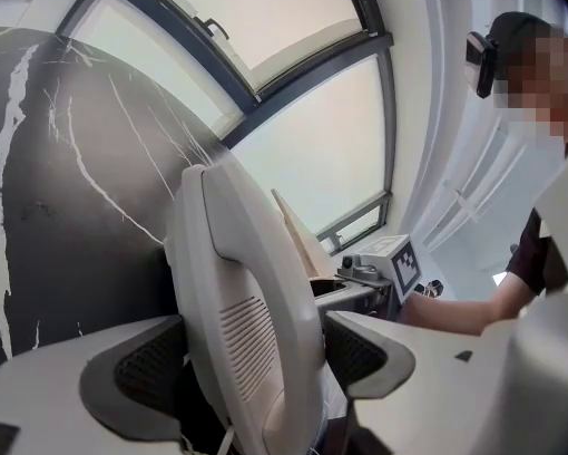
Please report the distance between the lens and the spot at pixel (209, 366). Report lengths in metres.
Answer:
About 0.063 metres
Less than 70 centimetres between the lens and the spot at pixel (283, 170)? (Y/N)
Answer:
N
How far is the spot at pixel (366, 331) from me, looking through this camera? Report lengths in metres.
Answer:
About 0.076 metres
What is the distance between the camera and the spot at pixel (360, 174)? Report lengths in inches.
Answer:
About 60.0 inches
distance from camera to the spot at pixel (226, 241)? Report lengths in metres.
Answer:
About 0.082 metres
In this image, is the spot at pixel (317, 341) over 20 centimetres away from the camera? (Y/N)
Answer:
N
